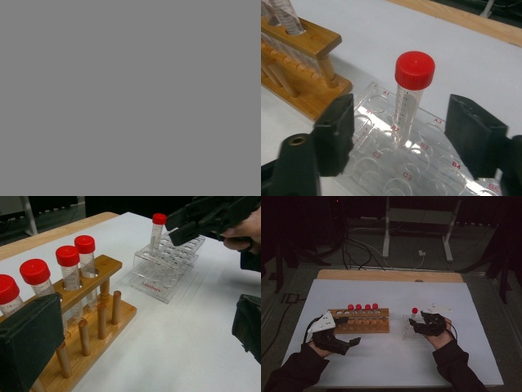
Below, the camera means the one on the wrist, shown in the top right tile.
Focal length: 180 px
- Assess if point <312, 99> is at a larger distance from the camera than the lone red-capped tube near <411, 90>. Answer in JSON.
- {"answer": true}
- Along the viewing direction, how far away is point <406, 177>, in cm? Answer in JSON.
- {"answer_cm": 11.5}
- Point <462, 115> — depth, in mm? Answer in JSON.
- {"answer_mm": 82}
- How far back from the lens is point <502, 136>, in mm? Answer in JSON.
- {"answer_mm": 68}
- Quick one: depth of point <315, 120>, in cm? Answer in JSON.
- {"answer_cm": 19.9}
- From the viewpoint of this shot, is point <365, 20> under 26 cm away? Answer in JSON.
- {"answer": false}
